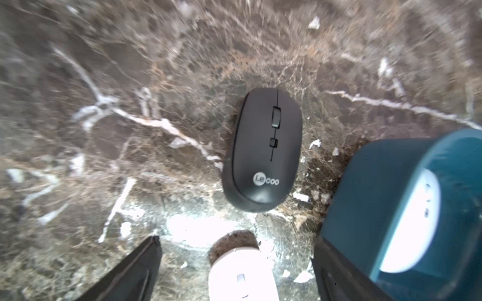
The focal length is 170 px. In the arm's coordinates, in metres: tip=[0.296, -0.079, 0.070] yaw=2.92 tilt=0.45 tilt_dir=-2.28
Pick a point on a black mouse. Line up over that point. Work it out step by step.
Black mouse: at (261, 151)
Spot straight below the gripper: (221, 205)
Offset right in the picture ≈ 0.026 m
Offset up in the picture ≈ 0.047 m
Picture right, in the arm's axes = (cos(yaw), sin(yaw)) = (cos(2.92), sin(2.92)) = (-0.976, 0.220)
Picture up, in the arm's axes = (-sin(yaw), cos(yaw)) = (-0.220, -0.976)
Move = offset right × picture right + offset up × picture up = 0.026 × (-0.976, 0.220) + 0.047 × (-0.220, -0.976) = (-0.036, -0.040) m
New position = tip + move = (0.296, -0.079) + (-0.036, -0.040) = (0.260, -0.119) m
Length of the move = √((-0.036)² + (-0.040)²) = 0.054 m
Lined up before moving (within 0.02 m)? 0.054 ≥ 0.02, so no
